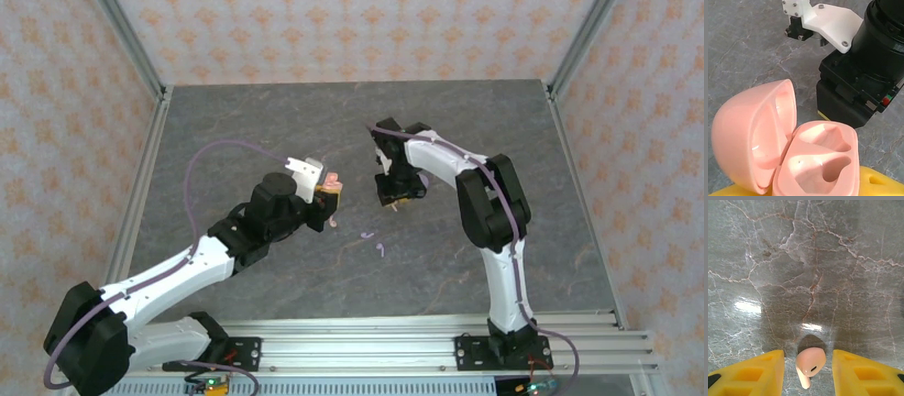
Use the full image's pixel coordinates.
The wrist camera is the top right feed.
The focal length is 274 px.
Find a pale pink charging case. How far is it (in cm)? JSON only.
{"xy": [818, 176], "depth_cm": 7.3}
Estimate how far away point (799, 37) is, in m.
0.265
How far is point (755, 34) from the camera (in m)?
0.377
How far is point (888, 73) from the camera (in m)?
0.229
